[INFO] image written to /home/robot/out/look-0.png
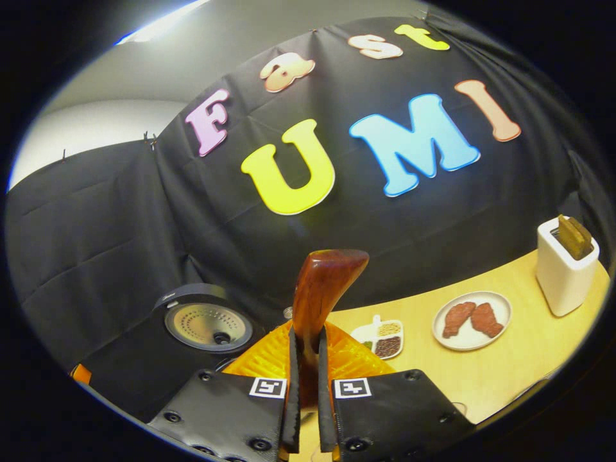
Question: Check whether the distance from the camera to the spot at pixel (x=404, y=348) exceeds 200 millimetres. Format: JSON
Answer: {"answer": true}

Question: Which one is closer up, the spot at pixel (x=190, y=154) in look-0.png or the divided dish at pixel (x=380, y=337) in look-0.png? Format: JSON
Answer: {"answer": "divided dish at pixel (x=380, y=337) in look-0.png"}

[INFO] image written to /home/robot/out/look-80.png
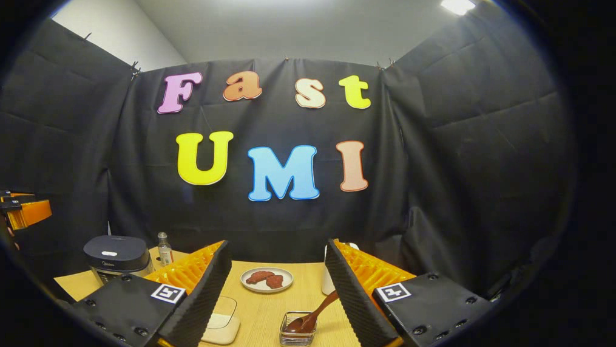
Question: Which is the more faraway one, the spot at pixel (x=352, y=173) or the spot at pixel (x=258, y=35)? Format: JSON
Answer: {"answer": "spot at pixel (x=258, y=35)"}

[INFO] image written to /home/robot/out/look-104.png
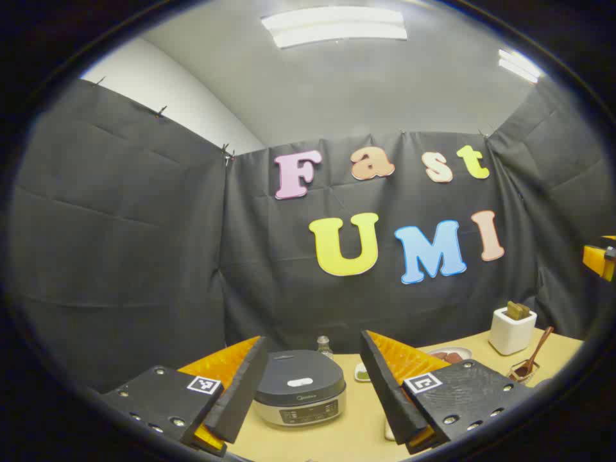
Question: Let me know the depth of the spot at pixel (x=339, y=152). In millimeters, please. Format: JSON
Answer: {"answer_mm": 1199}

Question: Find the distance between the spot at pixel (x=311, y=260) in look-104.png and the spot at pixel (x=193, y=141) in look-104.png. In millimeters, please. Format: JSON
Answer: {"answer_mm": 1151}

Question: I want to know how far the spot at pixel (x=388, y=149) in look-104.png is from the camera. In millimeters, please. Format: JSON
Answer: {"answer_mm": 1123}

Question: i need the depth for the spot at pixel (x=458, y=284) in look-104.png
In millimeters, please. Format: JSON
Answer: {"answer_mm": 791}

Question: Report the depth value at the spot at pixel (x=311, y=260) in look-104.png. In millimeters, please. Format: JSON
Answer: {"answer_mm": 1002}

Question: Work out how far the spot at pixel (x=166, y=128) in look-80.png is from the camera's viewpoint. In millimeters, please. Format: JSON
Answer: {"answer_mm": 907}

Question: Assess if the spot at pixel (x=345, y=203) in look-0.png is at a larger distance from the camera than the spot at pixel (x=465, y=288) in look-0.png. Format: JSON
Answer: {"answer": true}

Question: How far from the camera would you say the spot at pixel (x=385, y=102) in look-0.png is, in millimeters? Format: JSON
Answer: {"answer_mm": 535}

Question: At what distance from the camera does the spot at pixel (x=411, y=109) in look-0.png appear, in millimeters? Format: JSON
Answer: {"answer_mm": 508}

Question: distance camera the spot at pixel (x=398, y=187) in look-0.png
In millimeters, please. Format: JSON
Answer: {"answer_mm": 601}

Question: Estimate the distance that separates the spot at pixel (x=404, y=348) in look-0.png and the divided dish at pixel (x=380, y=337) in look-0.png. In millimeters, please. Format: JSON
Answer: {"answer_mm": 84}

